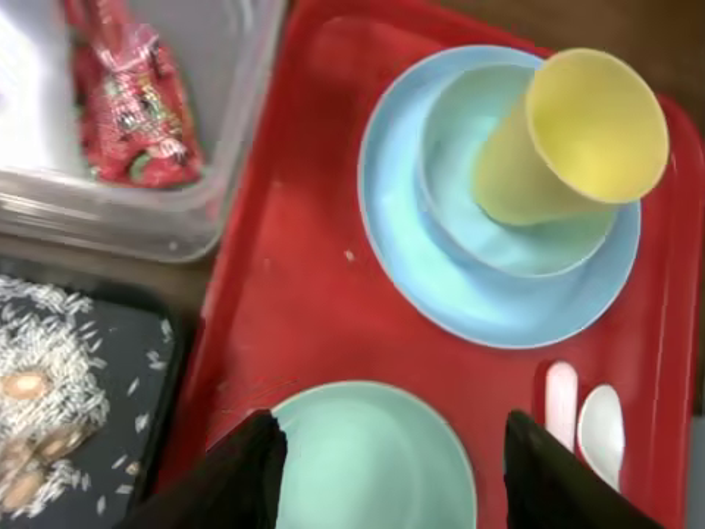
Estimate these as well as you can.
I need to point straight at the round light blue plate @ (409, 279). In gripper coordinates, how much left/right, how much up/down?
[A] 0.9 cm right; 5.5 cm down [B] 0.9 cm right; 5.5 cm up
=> A
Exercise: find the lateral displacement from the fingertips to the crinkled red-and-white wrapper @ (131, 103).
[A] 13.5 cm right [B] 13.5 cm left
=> B
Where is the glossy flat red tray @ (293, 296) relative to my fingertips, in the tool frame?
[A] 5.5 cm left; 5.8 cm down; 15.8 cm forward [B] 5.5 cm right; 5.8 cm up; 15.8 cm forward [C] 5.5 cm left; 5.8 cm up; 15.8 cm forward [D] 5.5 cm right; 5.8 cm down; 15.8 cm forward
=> A
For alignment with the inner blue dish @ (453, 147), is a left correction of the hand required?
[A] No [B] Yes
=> A
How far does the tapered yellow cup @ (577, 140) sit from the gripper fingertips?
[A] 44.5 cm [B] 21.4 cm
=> B
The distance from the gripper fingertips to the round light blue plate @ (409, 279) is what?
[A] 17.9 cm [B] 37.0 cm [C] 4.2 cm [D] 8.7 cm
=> A
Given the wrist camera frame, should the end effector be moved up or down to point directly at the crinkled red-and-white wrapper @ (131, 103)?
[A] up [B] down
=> A
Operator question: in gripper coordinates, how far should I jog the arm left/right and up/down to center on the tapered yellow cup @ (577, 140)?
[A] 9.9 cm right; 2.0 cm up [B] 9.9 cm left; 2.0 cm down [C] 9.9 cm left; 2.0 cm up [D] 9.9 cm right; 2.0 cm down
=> A
